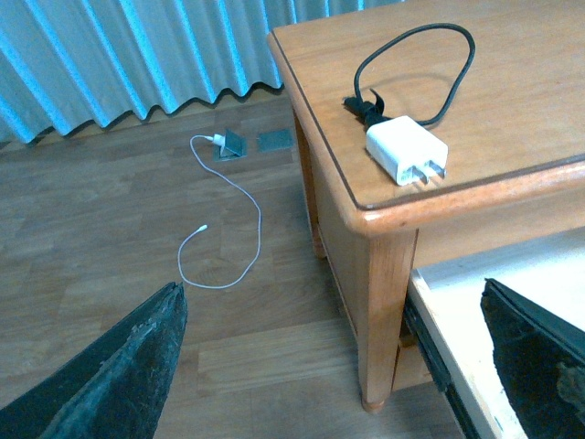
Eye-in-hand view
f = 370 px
The distance between the camera and the spot at pixel [226, 419] comes out to 65.9 centimeters.
The estimated depth of the spot at pixel [470, 251] from the camera is 31.4 centimeters.
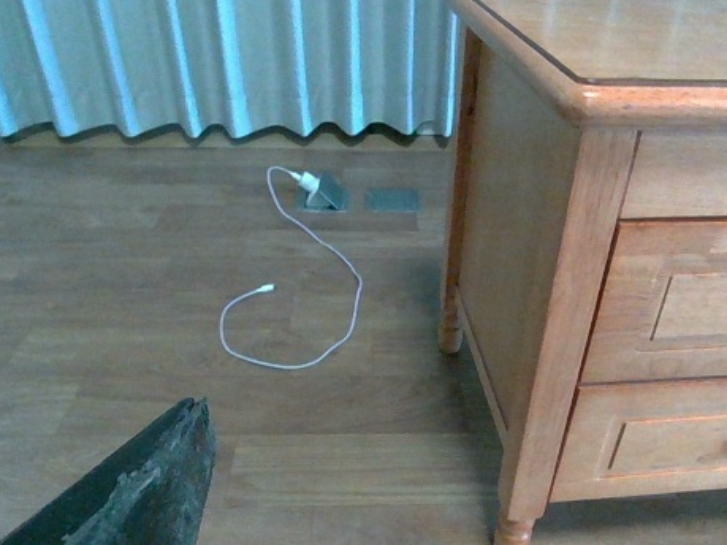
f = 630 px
The distance between the camera and the spot at pixel [420, 200] comes out to 143.8 centimeters.
The estimated depth of the spot at pixel [532, 509] from the camera is 59.5 centimeters.
